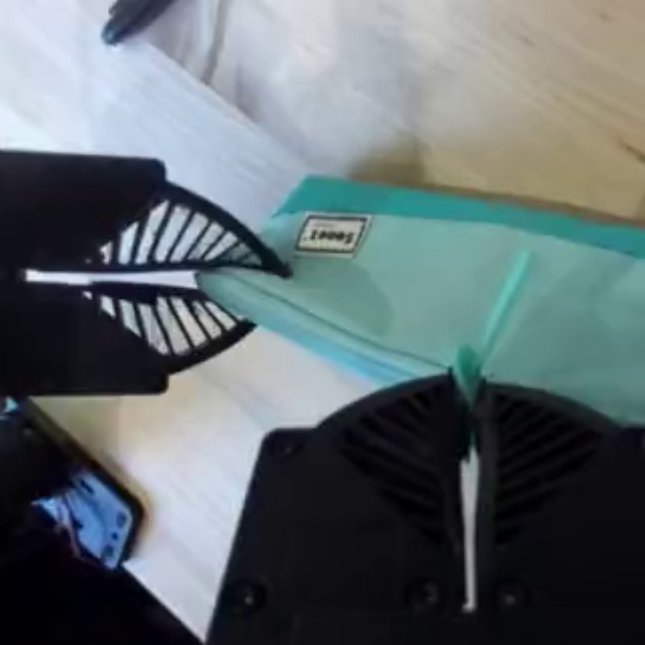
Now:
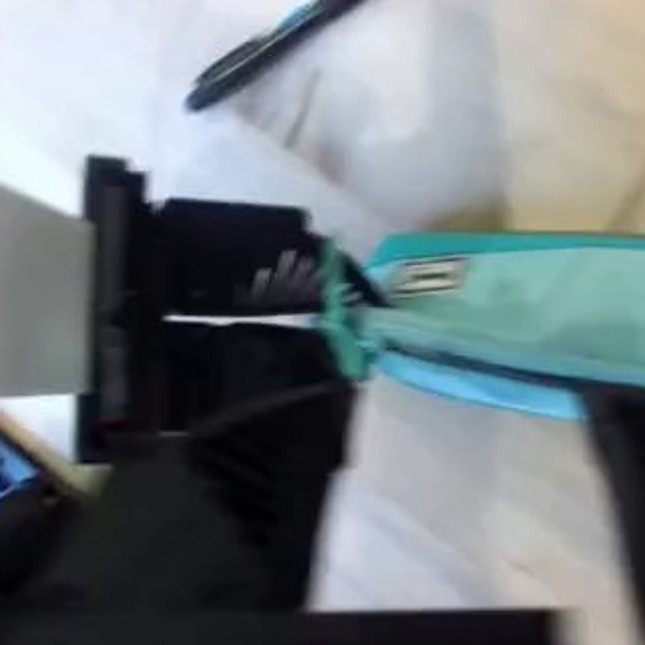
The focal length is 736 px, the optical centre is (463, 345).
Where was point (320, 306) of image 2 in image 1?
[198, 264]
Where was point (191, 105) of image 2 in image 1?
[108, 37]
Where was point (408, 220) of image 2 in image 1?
[328, 164]
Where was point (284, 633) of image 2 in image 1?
on the gripper
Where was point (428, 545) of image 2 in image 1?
hidden
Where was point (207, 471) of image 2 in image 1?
on the gripper
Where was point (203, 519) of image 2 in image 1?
on the gripper
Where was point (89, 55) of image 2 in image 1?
out of view
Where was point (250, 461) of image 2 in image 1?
on the gripper
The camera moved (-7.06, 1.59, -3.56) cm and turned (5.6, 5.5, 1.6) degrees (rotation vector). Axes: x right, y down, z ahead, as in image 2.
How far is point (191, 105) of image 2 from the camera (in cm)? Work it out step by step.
In image 1: (108, 37)
Lens distortion: small
With the camera's turn undone = (108, 37) rotated by (-5.6, -5.5, -1.6) degrees = (23, 116)
Shift in x = 23 − 191 = -168 px
Pixels from centre = 23 − 463 = -440 px
Depth = (focal length × move right − pixels from centre × move ahead) / shift = (736 × (-7.06) − (-440) × (-3.56)) / (-168) = (-5196.16 − 1566.4) / (-168) = -6762.56 / (-168) = 40.3 cm
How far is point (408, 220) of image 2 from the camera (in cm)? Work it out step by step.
In image 1: (328, 164)
Lens distortion: small
With the camera's turn undone = (328, 164) rotated by (-5.6, -5.5, -1.6) degrees = (253, 240)
Shift in x = 253 − 408 = -155 px
Pixels from centre = 253 − 463 = -210 px
Depth = (focal length × move right − pixels from centre × move ahead) / shift = (736 × (-7.06) − (-210) × (-3.56)) / (-155) = (-5196.16 − 747.6) / (-155) = -5943.76 / (-155) = 38.3 cm
